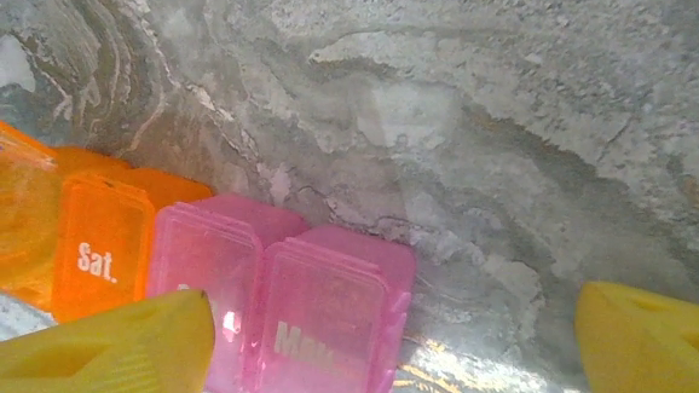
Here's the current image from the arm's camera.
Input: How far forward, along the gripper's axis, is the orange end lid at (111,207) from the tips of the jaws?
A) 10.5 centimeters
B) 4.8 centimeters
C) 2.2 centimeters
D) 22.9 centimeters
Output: C) 2.2 centimeters
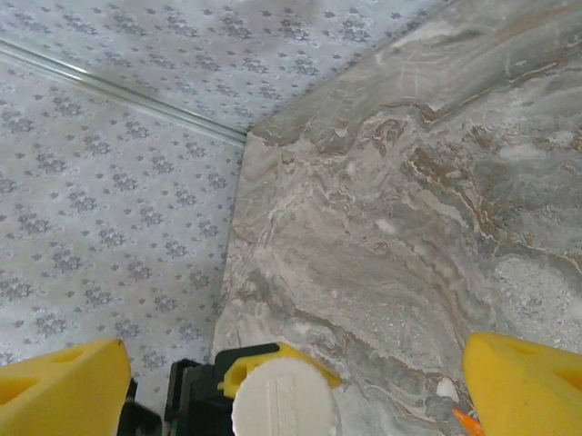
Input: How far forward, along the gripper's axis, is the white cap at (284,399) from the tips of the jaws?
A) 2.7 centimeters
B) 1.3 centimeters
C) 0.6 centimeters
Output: A) 2.7 centimeters
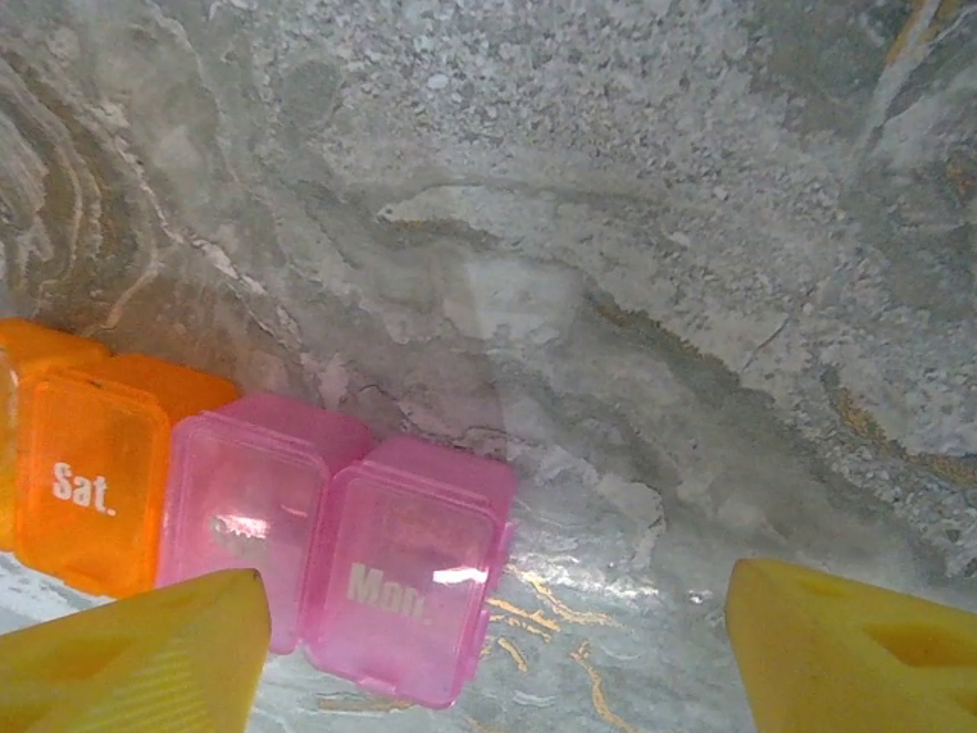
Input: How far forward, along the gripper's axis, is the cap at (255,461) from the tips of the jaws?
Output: 1.2 centimeters
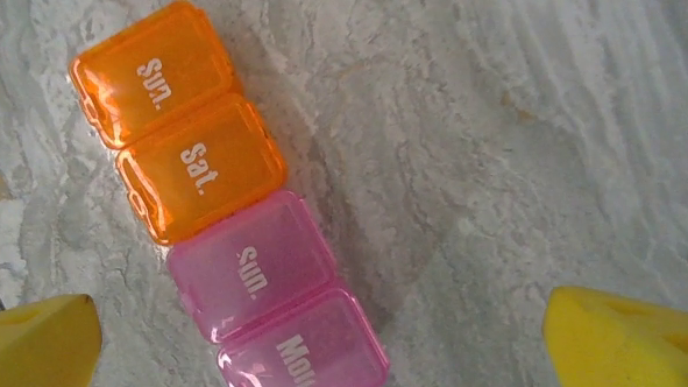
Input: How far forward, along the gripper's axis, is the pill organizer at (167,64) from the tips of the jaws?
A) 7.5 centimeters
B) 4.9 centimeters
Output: B) 4.9 centimeters
